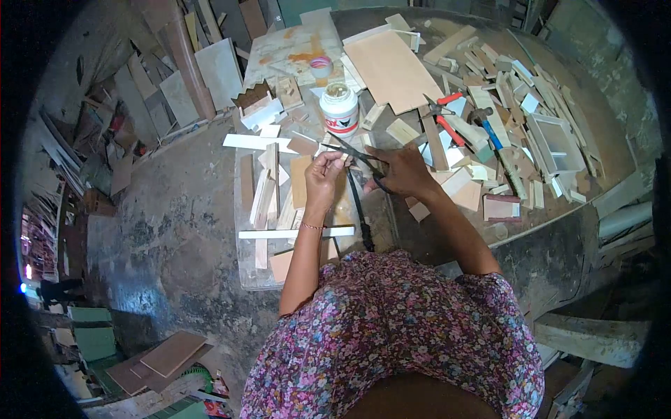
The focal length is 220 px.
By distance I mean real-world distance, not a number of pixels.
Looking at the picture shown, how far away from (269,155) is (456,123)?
520 mm

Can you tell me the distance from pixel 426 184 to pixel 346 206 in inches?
10.41

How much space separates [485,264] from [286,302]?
1.151 feet

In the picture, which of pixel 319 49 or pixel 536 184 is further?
pixel 319 49

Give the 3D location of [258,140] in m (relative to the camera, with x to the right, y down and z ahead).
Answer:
(-0.273, -0.217, 0.627)

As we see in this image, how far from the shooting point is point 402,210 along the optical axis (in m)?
0.48

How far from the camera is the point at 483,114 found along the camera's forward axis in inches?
18.78

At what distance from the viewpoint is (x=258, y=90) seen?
0.60m

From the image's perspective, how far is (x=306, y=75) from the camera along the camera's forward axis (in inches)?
27.65

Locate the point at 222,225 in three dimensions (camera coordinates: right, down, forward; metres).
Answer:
(-0.996, 0.147, 1.566)

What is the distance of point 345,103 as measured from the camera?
47.7 cm

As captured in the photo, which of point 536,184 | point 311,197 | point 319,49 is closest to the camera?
point 311,197

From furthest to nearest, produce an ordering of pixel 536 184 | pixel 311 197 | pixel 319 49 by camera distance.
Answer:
pixel 319 49 → pixel 536 184 → pixel 311 197

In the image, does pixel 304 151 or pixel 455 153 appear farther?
pixel 304 151

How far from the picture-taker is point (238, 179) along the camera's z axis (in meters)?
0.61

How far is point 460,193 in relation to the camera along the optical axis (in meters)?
0.47

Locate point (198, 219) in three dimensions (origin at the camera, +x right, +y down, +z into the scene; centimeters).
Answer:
(-130.2, 10.4, 162.2)

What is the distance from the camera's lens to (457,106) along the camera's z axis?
1.706 ft

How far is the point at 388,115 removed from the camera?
54.0cm

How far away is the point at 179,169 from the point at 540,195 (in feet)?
9.39

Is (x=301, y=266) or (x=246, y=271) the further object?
(x=246, y=271)

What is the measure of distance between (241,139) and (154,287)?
244.5cm

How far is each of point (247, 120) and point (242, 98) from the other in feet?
0.30
